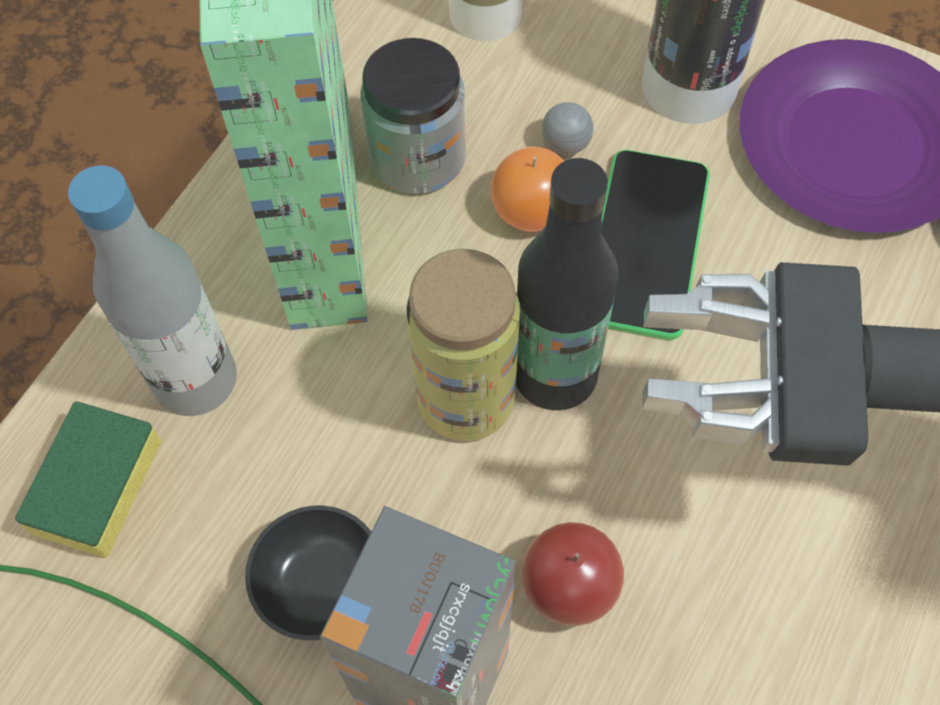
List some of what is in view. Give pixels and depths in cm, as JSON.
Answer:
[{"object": "bottle", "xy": [565, 292], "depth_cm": 67.4}, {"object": "jar", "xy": [464, 343], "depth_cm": 67.0}]

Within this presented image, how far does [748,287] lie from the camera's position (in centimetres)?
64.7

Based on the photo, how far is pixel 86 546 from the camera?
0.749 meters

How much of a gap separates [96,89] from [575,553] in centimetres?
143.0

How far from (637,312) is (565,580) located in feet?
0.729

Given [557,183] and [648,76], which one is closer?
[557,183]

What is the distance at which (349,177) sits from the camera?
2.617ft

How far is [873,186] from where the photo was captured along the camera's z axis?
2.904 ft

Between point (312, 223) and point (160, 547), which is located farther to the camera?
point (160, 547)

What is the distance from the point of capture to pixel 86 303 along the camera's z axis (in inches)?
66.24

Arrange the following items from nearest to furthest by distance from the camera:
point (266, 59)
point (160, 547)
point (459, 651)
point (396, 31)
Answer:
point (459, 651), point (266, 59), point (160, 547), point (396, 31)

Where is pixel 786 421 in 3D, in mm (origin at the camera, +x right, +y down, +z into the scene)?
(166, 36, 614)

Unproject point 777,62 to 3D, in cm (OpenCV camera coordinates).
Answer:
(24.3, -22.9, 92.5)

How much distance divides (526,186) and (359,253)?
0.419ft

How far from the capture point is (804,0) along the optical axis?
75.70 inches

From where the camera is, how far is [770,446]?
2.058ft

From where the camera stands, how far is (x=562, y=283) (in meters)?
0.671

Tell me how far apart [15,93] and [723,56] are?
53.75 inches
